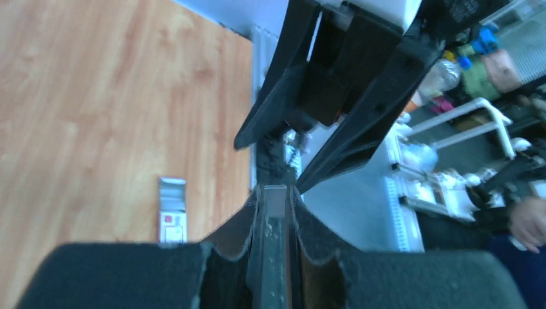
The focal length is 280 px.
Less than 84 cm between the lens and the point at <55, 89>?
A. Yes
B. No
A. Yes
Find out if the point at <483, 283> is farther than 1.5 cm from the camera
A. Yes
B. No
A. Yes
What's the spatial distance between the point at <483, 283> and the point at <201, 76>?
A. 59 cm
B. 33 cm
A. 59 cm
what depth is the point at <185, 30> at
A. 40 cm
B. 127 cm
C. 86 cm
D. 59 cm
D. 59 cm
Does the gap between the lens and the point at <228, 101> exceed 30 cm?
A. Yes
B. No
A. Yes
